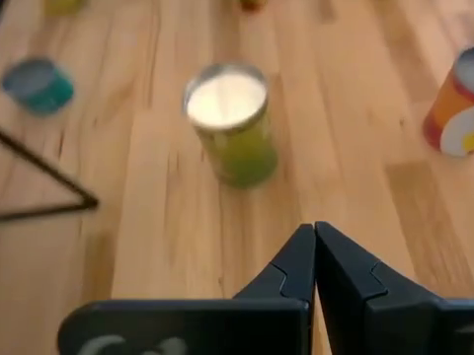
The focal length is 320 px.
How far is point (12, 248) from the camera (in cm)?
30.7
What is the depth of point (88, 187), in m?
0.331
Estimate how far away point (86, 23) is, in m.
0.454
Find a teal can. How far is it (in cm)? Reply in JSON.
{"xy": [37, 84], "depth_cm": 36.2}
